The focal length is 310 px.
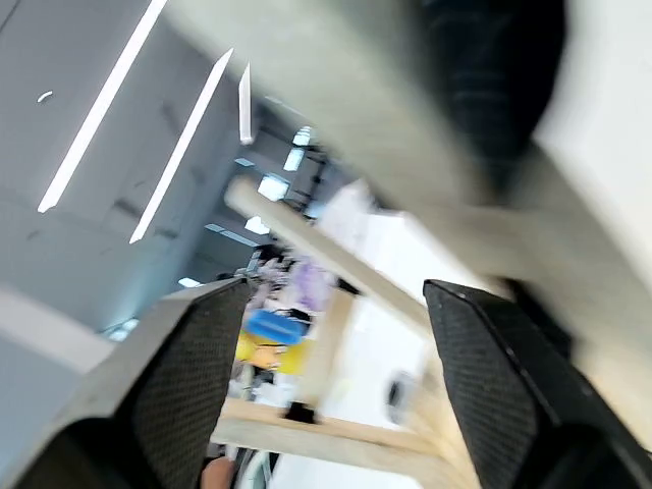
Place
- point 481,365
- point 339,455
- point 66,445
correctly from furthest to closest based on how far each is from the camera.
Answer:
1. point 339,455
2. point 481,365
3. point 66,445

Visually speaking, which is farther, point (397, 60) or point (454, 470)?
point (454, 470)

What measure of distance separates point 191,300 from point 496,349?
64mm

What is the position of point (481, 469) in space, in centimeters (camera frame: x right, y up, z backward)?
(3.2, -4.4, -6.7)

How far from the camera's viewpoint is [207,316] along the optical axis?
7.2 cm

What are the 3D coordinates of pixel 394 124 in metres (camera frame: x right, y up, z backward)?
(0.013, 0.030, -0.065)

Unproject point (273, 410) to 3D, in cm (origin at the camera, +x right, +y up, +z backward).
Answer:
(-4.1, -10.1, -21.7)

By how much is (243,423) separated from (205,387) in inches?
5.80

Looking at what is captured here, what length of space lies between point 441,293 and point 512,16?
0.060 m

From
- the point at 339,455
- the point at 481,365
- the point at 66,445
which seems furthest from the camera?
the point at 339,455

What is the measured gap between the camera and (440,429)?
23.8 centimetres

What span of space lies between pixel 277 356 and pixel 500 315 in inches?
21.07

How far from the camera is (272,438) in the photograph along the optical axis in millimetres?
201

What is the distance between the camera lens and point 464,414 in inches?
2.90

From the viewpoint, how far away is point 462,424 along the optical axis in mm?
76

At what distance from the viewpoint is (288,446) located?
0.665 ft

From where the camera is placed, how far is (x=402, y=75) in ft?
0.178

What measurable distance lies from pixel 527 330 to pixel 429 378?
9.16 inches

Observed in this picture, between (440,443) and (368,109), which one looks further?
(440,443)

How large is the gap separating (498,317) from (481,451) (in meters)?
0.029

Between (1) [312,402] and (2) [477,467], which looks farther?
(1) [312,402]

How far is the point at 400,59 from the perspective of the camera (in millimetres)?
52

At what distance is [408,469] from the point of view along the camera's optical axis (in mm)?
216
